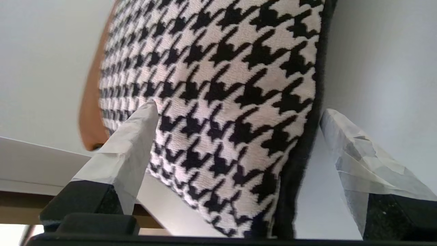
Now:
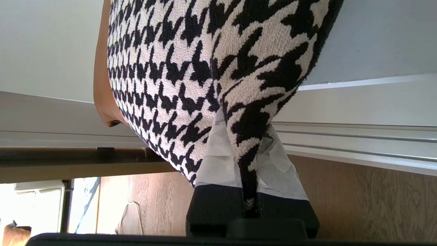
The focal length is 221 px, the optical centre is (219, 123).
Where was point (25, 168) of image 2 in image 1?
out of view
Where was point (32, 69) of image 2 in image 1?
[20, 107]
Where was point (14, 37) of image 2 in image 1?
[9, 72]
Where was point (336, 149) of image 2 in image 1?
out of view
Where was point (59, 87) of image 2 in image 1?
[45, 130]
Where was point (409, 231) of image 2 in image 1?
out of view
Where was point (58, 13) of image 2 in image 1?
[69, 52]
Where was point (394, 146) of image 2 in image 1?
out of view
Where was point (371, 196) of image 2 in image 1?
out of view
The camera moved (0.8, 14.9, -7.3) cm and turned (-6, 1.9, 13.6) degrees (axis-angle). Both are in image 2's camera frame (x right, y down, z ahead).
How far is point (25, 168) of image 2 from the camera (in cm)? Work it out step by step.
In image 1: out of view, so can't triangulate
Depth ≈ 61.7 cm
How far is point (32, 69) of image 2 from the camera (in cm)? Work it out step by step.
In image 1: (20, 107)
Lens distortion: too large to triangulate
Depth ≈ 50.8 cm
